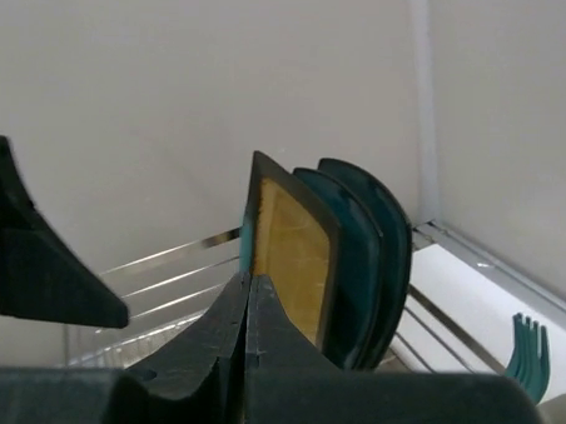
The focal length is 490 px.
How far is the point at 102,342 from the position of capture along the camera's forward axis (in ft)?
1.984

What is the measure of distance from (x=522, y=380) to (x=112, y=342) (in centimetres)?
49.3

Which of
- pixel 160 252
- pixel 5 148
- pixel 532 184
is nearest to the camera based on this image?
pixel 5 148

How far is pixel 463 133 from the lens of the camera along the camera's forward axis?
690 mm

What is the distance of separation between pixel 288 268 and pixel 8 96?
1.165 feet

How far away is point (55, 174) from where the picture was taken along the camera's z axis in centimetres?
57.1

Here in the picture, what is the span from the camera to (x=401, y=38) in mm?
684

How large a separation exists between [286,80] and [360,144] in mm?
154

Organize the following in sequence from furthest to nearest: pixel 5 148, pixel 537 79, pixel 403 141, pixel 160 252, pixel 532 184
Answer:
pixel 403 141
pixel 160 252
pixel 532 184
pixel 537 79
pixel 5 148

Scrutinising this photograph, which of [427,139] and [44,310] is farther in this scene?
[427,139]

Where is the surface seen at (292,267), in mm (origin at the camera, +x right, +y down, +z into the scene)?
(8, 51, 453)

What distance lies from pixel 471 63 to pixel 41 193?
1.814 feet

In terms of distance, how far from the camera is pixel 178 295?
67.2 cm

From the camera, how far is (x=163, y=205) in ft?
2.095

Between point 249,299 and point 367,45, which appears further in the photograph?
point 367,45

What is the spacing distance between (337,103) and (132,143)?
28.1 cm

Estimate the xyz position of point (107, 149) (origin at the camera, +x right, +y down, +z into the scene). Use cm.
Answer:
(-21.0, -7.5, 58.3)

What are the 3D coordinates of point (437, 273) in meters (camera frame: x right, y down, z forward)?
(0.207, 0.082, 0.661)

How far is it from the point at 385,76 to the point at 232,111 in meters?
0.228

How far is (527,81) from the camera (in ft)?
1.838

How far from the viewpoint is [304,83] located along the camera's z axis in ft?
2.141

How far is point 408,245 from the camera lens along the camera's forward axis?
0.382 m

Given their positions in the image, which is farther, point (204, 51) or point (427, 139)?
point (427, 139)
